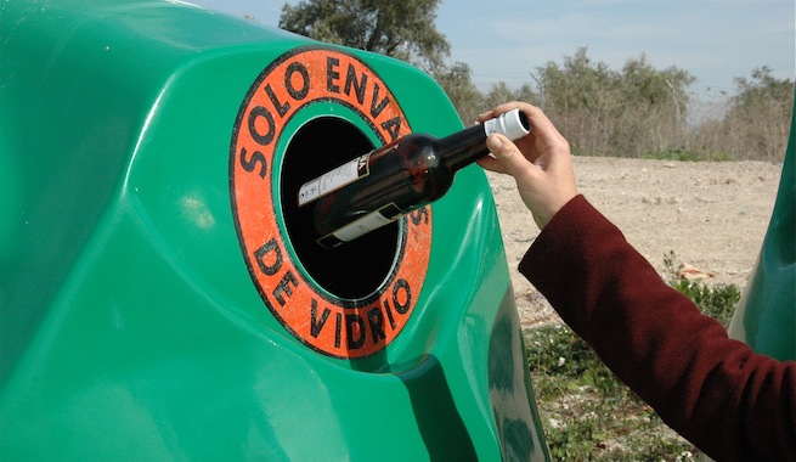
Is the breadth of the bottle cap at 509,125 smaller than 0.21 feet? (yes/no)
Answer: yes
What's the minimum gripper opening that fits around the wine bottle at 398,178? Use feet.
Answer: 0.2 feet or so.
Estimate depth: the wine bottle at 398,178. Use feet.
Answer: Roughly 5.0 feet from the viewpoint.
